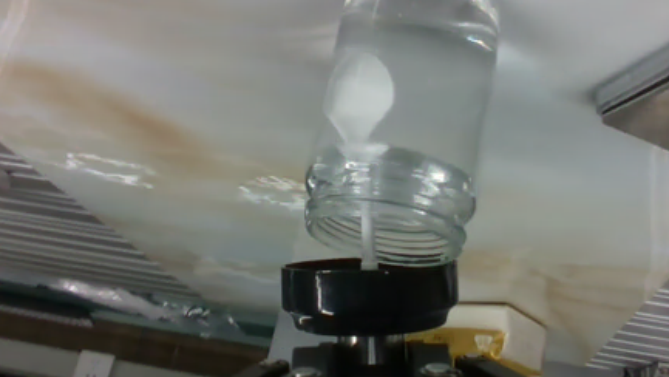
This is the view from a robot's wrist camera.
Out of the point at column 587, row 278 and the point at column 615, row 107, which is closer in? point at column 615, row 107
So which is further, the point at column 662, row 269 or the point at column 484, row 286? point at column 484, row 286
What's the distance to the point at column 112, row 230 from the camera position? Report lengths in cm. 72.3
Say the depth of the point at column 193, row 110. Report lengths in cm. 42.3
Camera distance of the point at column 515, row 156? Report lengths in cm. 39.2
